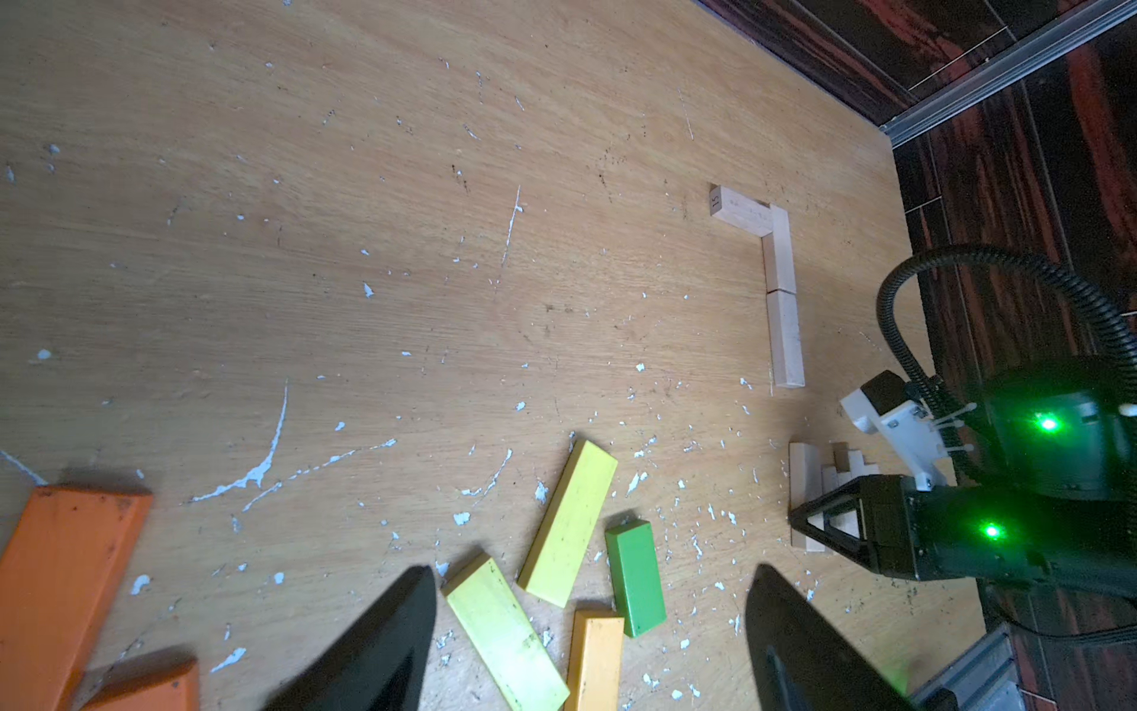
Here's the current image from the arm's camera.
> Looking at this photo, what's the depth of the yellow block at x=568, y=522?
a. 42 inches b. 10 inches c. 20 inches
b
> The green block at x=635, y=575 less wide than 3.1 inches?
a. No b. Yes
b
